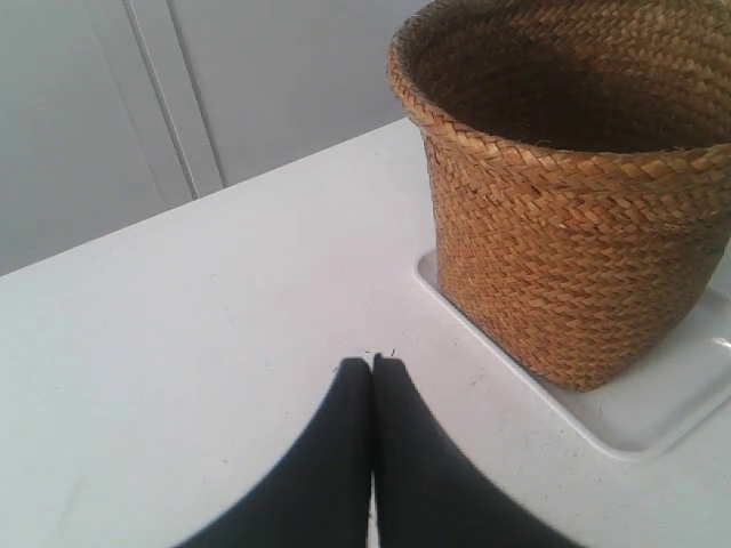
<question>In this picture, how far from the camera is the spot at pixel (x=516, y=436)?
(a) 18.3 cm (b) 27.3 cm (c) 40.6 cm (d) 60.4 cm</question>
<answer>c</answer>
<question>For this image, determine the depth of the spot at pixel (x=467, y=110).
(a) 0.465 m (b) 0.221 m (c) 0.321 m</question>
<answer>a</answer>
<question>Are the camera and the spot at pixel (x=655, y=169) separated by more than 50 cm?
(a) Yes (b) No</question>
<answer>b</answer>
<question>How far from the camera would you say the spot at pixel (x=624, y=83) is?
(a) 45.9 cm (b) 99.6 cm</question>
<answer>a</answer>
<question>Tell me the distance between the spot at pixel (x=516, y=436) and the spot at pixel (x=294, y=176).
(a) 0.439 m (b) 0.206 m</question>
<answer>a</answer>
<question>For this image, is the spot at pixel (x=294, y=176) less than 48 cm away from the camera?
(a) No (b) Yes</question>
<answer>a</answer>
